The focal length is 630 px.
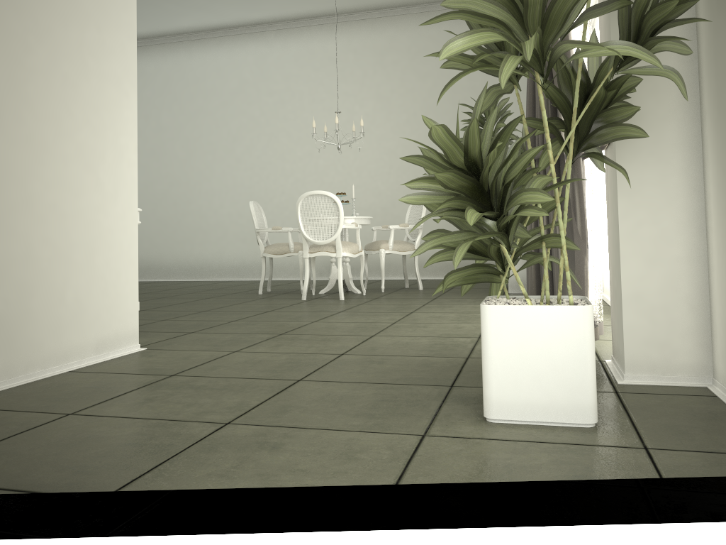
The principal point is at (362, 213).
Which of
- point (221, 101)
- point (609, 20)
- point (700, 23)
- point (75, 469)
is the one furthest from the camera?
point (221, 101)

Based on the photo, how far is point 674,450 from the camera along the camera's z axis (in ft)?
5.29

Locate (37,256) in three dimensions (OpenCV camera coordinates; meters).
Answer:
(-1.42, 0.19, 2.72)

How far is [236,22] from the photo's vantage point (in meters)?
9.71

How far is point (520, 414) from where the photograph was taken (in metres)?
1.86

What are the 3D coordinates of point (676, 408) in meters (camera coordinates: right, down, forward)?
(1.00, 0.62, 2.00)

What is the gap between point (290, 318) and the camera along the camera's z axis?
4623 millimetres

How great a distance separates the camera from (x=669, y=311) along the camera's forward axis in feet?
7.67

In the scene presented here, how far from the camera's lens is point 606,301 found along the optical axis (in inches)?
205

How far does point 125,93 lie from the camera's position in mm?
3352

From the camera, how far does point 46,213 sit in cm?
278

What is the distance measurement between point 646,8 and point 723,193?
2.28ft

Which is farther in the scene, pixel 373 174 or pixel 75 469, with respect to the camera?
pixel 373 174

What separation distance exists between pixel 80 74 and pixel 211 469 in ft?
7.22

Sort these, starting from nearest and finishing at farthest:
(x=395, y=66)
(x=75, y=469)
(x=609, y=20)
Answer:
(x=75, y=469) < (x=609, y=20) < (x=395, y=66)

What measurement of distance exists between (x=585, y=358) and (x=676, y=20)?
3.43 ft

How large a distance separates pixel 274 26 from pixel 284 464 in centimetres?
904

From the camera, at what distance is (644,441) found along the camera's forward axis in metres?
1.69

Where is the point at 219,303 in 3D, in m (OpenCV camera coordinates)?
(-1.38, 0.86, 6.00)

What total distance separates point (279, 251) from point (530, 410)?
17.3ft

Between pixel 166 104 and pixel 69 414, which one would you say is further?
pixel 166 104

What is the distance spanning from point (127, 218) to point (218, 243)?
669 cm
